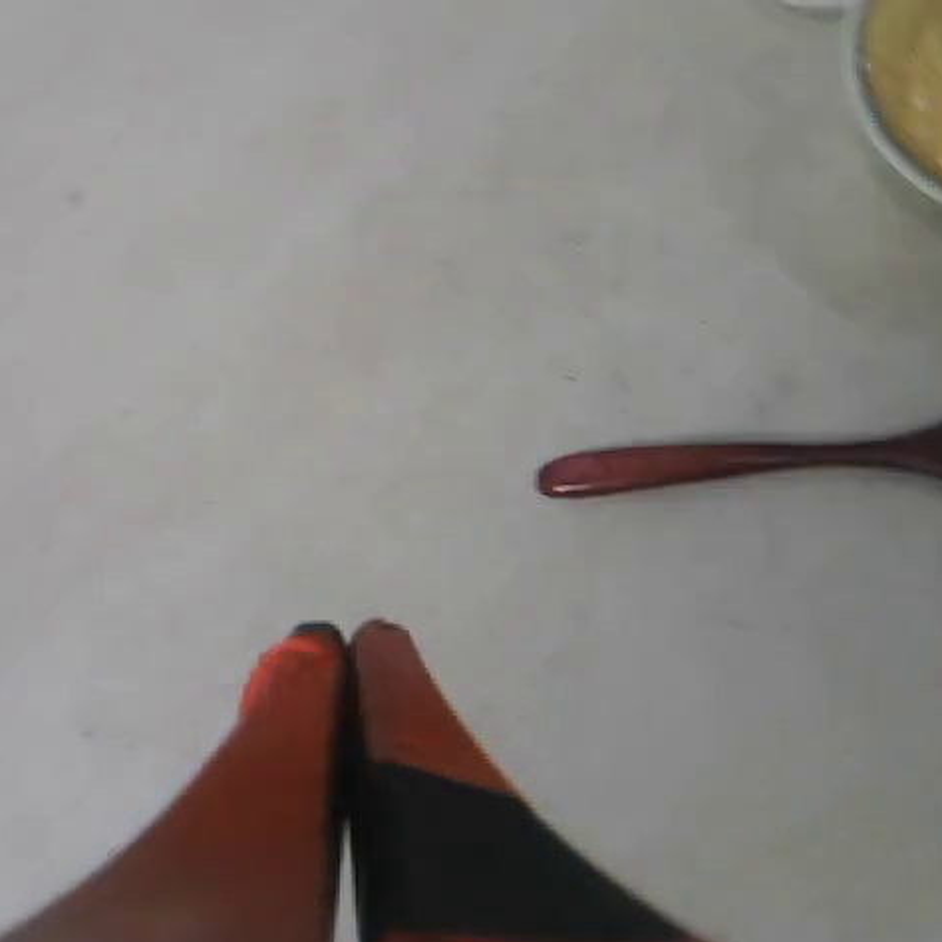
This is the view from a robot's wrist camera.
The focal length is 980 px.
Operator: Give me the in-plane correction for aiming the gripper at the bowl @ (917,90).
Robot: 6.7 inches right; 2.5 inches up
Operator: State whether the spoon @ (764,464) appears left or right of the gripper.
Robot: right
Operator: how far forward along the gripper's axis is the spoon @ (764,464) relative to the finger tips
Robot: roughly 7.5 inches
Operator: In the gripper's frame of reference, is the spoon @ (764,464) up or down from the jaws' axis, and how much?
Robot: 1.9 inches down
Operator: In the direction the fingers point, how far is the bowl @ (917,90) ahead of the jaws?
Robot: roughly 8.4 inches
